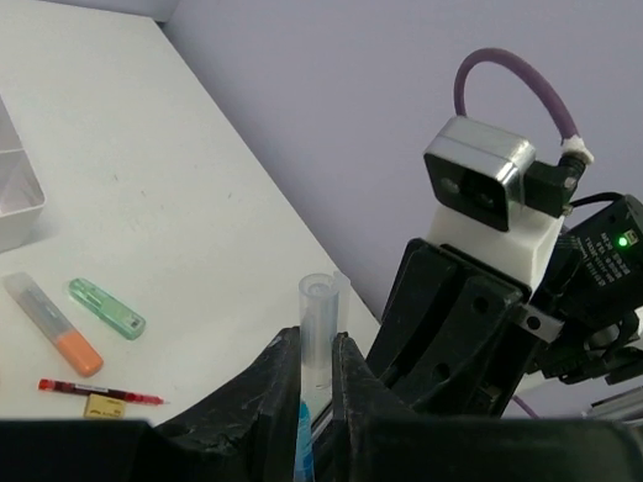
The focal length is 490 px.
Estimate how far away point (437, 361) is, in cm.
21.7
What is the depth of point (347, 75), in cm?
76.5
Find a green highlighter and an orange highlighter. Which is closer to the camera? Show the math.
Green highlighter: pixel (90, 295), depth: about 49.5 cm
Orange highlighter: pixel (35, 303), depth: about 45.0 cm
Comparison: 45.0 < 49.5
Closer: orange highlighter
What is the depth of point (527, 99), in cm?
66.2
